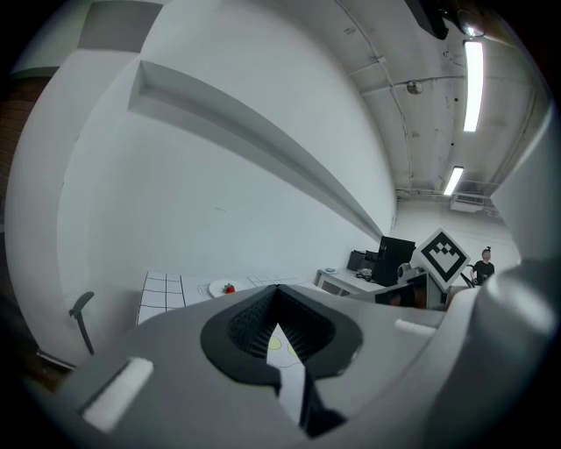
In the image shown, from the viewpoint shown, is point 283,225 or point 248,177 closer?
point 248,177

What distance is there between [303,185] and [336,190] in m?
0.371

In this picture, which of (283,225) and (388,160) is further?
(388,160)

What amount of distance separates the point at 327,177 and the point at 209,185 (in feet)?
2.510

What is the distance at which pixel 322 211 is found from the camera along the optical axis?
1.060 metres

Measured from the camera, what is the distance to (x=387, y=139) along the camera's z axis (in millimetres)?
1760

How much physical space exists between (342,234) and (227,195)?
47.78 inches

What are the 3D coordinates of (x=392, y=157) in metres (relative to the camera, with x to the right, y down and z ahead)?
(2.343, -1.349, 2.085)

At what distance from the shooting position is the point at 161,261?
0.446 metres

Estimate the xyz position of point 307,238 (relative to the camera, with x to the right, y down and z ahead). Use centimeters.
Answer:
(21.1, 12.1, 98.5)

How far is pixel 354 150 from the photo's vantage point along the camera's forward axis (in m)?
1.040

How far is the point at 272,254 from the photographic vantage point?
0.802 meters

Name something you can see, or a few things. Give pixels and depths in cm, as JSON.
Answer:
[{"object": "strawberry", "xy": [229, 287], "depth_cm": 42.4}]

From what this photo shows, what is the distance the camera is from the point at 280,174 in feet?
2.508

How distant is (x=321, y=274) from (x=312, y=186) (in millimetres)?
796

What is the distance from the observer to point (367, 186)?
1323 mm

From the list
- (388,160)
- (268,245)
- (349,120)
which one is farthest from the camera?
(388,160)

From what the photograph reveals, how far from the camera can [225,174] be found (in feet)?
1.895
